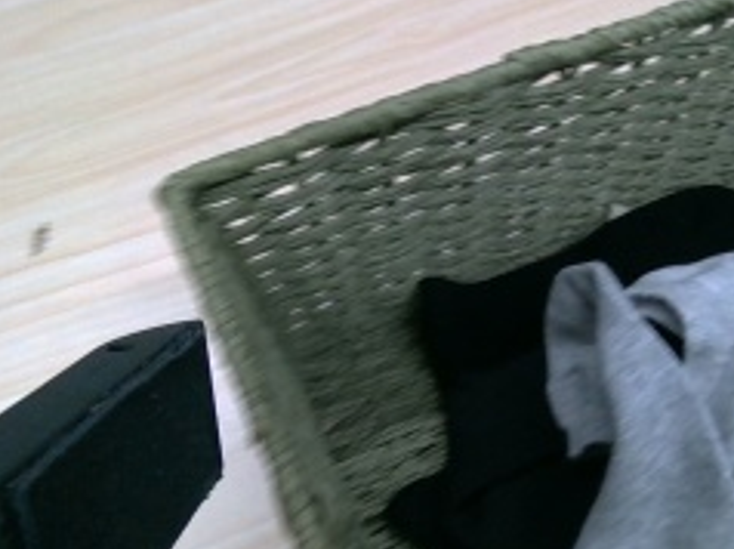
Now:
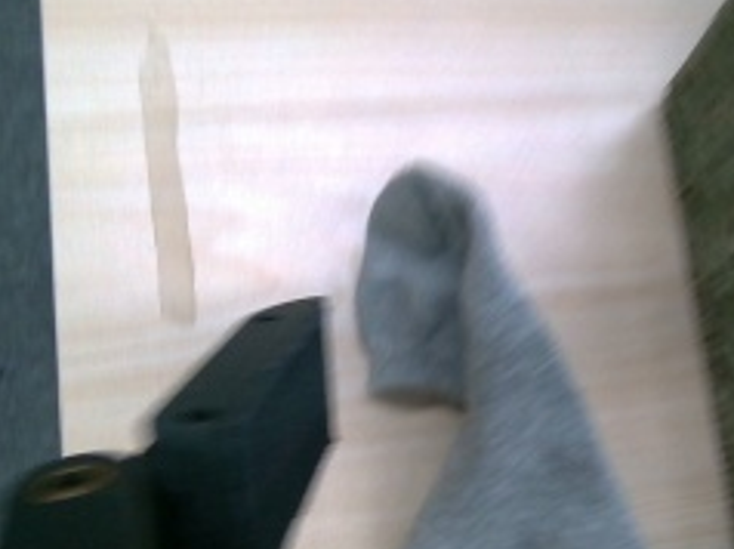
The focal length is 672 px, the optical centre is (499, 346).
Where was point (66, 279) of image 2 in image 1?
out of view
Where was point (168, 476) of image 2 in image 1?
on the gripper
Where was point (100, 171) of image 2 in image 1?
out of view
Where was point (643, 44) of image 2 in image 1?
hidden
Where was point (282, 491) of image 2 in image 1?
on the gripper
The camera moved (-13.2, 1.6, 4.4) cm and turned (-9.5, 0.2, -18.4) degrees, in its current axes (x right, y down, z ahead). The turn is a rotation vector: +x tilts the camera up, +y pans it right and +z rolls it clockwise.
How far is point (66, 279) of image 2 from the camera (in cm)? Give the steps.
Match in image 1: out of view, so can't triangulate
Depth ≈ 18.4 cm
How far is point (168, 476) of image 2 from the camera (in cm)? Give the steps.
Match in image 1: it moves with the camera, so can't triangulate
Depth ≈ 7.0 cm
